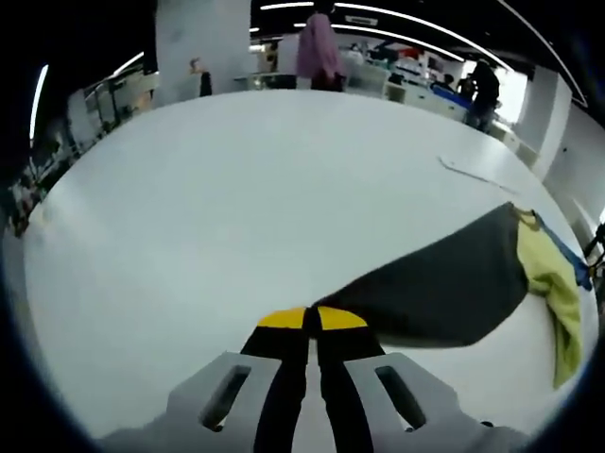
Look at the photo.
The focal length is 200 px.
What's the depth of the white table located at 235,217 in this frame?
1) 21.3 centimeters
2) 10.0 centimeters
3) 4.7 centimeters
1) 21.3 centimeters
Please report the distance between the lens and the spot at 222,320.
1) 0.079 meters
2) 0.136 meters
2) 0.136 meters
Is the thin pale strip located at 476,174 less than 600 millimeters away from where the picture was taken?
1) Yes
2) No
1) Yes
